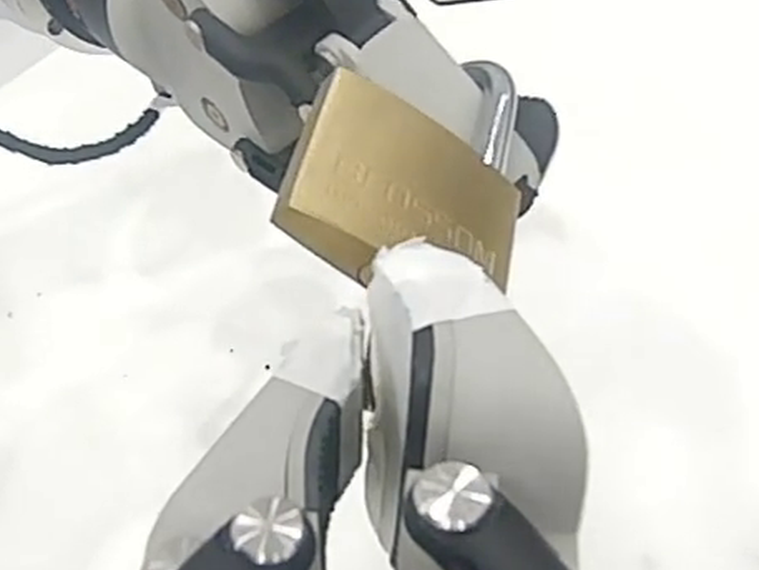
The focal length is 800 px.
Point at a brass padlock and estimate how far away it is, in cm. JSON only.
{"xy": [374, 178], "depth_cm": 16.0}
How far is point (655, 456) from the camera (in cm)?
31.4
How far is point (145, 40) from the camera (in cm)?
22.3
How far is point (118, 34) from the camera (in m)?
0.226
